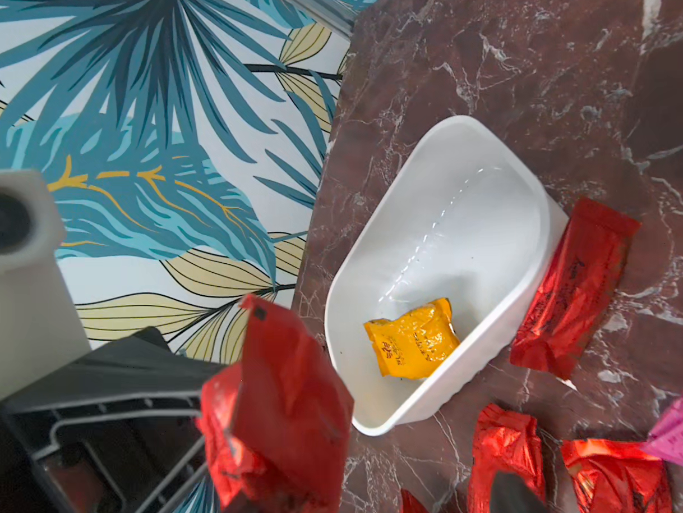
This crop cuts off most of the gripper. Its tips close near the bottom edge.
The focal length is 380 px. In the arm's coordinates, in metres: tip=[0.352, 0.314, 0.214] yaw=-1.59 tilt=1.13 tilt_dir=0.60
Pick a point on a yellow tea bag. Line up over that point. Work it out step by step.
Yellow tea bag: pixel (411, 337)
Spot straight below the gripper: (383, 491)
Error right in the image ≈ -0.151 m, after correcting for the viewing angle (in raw pixels, the point is right of the landing spot)
Error up in the image ≈ 0.083 m
Image right, in the arm's axes = (cos(yaw), sin(yaw)) = (cos(-1.59), sin(-1.59)) = (-0.019, -1.000)
Image up, in the arm's axes = (-sin(yaw), cos(yaw)) = (1.000, -0.019)
Move = error right × image right + error up × image up = -0.151 × (-0.019, -1.000) + 0.083 × (1.000, -0.019) = (0.086, 0.149) m
Goal = tip + move = (0.352, 0.314) + (0.086, 0.149) = (0.438, 0.463) m
Distance to move = √(0.086² + 0.149²) = 0.172 m
Already lined up (within 0.02 m)? 0.172 ≥ 0.02, so no
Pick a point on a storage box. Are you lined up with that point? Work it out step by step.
Storage box: pixel (434, 137)
Spot straight below the gripper: (383, 491)
Error right in the image ≈ -0.091 m, after correcting for the viewing angle (in raw pixels, the point is right of the landing spot)
Error up in the image ≈ 0.228 m
Image right, in the arm's axes = (cos(yaw), sin(yaw)) = (cos(-1.59), sin(-1.59)) = (-0.019, -1.000)
Image up, in the arm's axes = (-sin(yaw), cos(yaw)) = (1.000, -0.019)
Move = error right × image right + error up × image up = -0.091 × (-0.019, -1.000) + 0.228 × (1.000, -0.019) = (0.230, 0.087) m
Goal = tip + move = (0.352, 0.314) + (0.230, 0.087) = (0.582, 0.401) m
Distance to move = √(0.230² + 0.087²) = 0.246 m
Lined up (within 0.02 m)? 0.246 ≥ 0.02, so no
